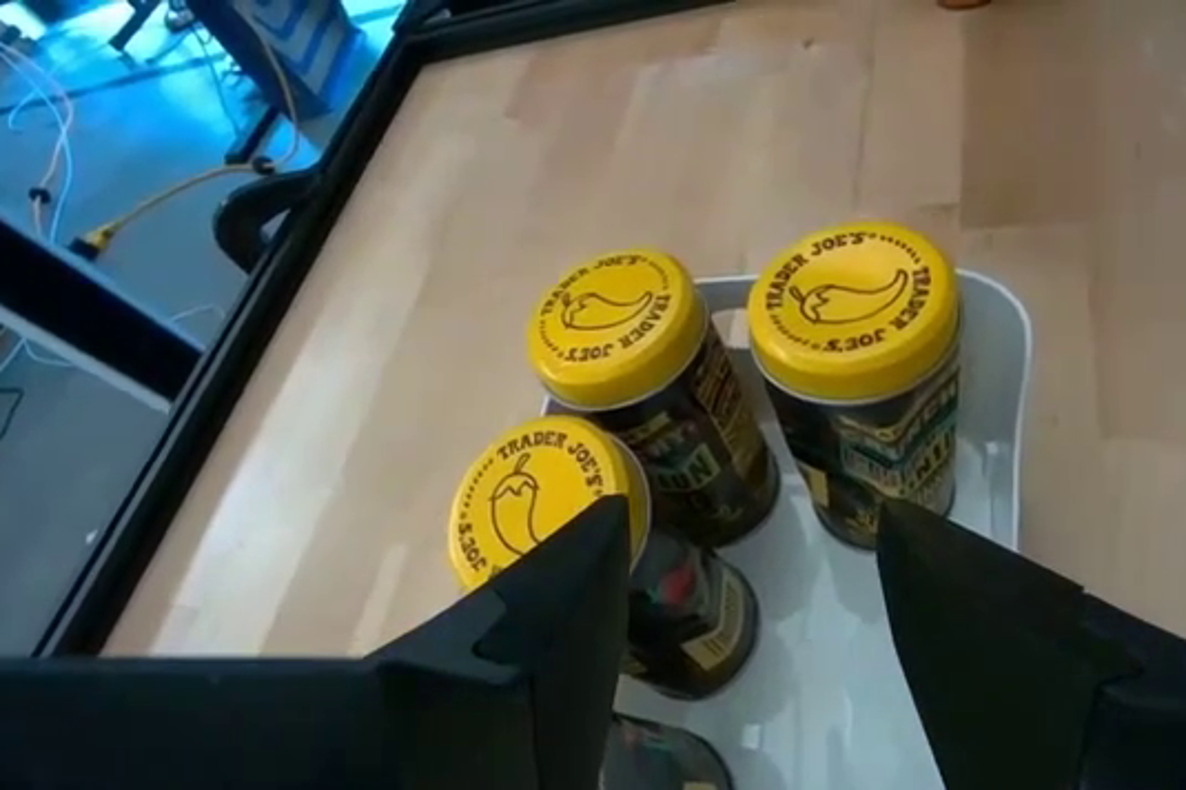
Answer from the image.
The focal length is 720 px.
Which half of the picture would contain the part of the white tray at [810, 724], left or right, after a flip that keeps the top and bottom edges where they are?
[1] left
[2] right
-> [1]
If air were blown at the yellow lid at [854, 298] from the outside inward toward the photo's middle, which way would the yellow lid at [854, 298] be pushed, right or left?
[1] left
[2] right
-> [1]
Does dragging the yellow lid at [854, 298] leftward take it away from the middle of the image?
[1] yes
[2] no
-> [2]
